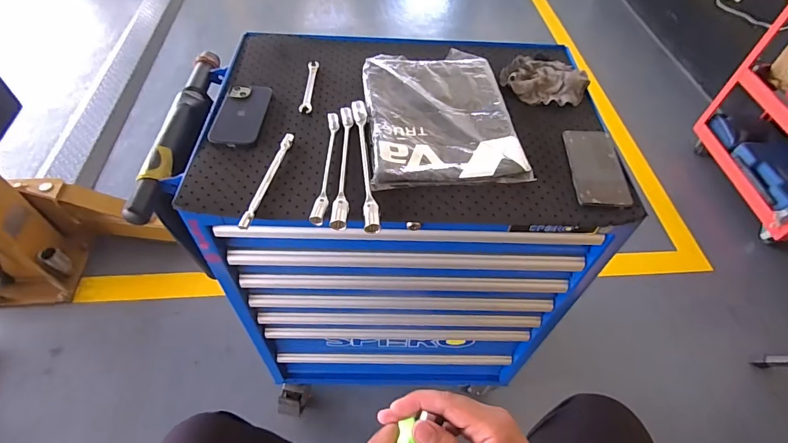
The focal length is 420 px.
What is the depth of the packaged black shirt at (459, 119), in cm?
71.8
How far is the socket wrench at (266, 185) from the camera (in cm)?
62.0
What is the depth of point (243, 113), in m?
0.691
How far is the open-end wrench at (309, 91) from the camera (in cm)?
76.2
